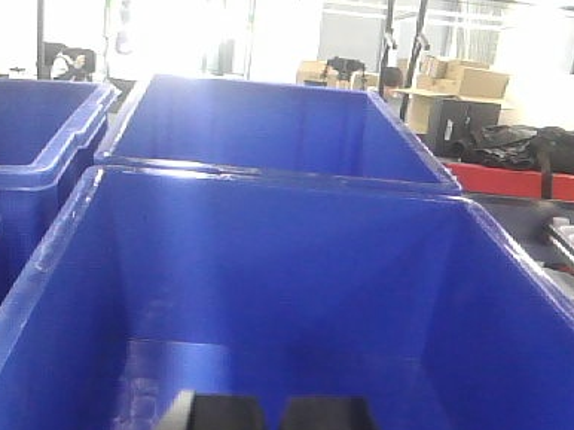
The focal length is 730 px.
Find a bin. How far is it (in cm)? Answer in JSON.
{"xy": [219, 124], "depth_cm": 106.8}
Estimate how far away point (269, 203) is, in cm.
65.3
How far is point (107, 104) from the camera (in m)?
0.789
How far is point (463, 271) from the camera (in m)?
0.634
